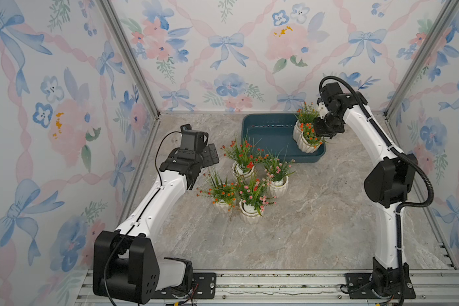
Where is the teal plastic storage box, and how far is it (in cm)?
(272, 133), 115.3 cm
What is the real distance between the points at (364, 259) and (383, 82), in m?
0.771
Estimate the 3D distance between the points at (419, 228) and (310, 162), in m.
0.450
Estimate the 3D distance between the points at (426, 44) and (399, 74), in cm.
16.2
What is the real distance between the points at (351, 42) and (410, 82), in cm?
35.0
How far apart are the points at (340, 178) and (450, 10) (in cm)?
71.0
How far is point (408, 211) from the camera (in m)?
0.915
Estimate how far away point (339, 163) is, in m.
1.053
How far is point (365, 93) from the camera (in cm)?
118.2
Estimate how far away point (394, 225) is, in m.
0.622
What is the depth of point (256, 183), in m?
0.802
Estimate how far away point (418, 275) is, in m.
0.793
